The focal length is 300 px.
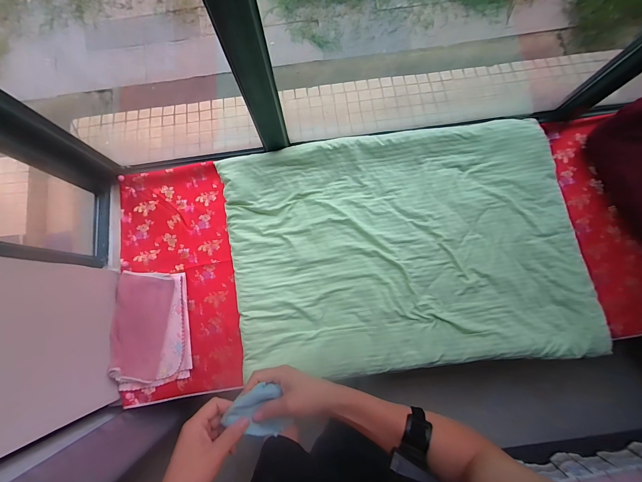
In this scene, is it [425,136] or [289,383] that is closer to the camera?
[289,383]

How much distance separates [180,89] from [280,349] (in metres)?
1.856

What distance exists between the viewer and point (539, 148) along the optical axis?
1.192 metres

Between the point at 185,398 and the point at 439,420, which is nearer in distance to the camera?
the point at 439,420

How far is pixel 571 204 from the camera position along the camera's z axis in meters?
1.066

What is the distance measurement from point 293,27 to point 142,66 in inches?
44.34

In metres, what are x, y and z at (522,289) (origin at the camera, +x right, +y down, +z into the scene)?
(0.662, 0.160, 0.973)

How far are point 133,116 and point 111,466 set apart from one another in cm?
119.6

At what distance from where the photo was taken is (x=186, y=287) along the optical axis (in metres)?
1.055

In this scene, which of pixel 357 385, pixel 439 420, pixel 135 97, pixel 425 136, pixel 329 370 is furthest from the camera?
pixel 135 97

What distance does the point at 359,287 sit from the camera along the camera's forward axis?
1.040 m

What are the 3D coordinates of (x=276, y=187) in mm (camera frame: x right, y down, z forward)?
(-159, -195, 1072)

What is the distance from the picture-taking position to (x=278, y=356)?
966 mm

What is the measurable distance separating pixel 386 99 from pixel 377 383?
1.460 metres

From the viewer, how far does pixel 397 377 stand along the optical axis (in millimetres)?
1629

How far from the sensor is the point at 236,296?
1.034m

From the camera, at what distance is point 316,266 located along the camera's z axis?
1049 millimetres

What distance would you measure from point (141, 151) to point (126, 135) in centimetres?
10.2

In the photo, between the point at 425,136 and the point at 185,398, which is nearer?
the point at 185,398

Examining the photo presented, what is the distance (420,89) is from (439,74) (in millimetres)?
151

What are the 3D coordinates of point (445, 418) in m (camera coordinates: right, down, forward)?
(0.183, 0.261, 0.437)

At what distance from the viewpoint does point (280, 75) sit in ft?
7.115

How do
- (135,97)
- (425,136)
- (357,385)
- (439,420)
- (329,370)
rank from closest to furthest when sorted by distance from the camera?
1. (439,420)
2. (329,370)
3. (425,136)
4. (357,385)
5. (135,97)
